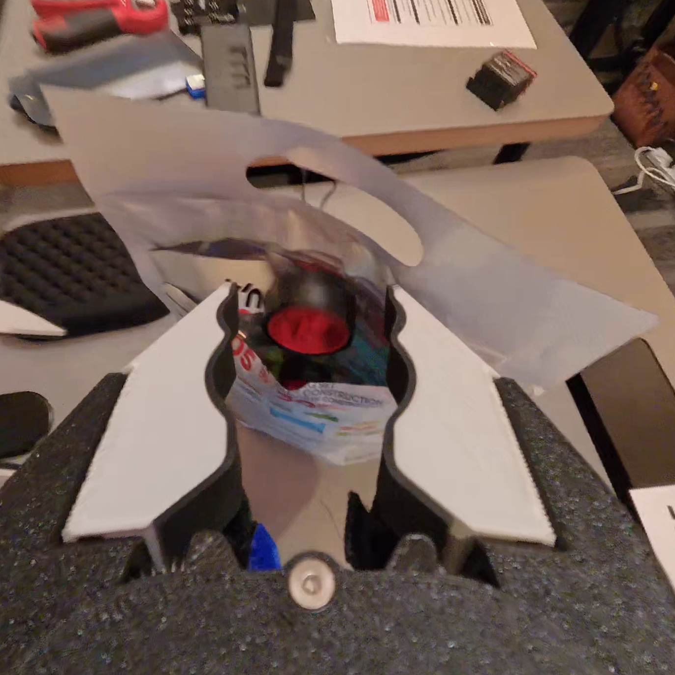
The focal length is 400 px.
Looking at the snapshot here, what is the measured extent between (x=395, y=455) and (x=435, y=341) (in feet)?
0.131

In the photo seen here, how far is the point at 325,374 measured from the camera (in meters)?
0.178

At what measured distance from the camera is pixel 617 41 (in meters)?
1.994

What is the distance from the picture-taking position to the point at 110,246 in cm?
39.3

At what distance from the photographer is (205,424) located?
0.078 m

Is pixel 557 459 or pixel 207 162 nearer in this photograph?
pixel 557 459

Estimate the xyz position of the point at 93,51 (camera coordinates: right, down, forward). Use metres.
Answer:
(-0.297, -0.345, 0.454)

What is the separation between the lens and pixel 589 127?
53.2 centimetres

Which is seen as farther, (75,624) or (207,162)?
(207,162)

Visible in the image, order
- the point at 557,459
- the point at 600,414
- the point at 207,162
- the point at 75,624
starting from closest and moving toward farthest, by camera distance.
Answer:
1. the point at 75,624
2. the point at 557,459
3. the point at 207,162
4. the point at 600,414

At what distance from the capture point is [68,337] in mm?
387

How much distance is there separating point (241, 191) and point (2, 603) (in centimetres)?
13.5

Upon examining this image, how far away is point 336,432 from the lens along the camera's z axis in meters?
0.234

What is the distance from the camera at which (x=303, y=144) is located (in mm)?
126

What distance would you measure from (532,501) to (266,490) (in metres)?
0.329

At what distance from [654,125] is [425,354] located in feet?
7.335

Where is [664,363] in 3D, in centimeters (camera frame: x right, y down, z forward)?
(35.8, 2.8, 46.2)
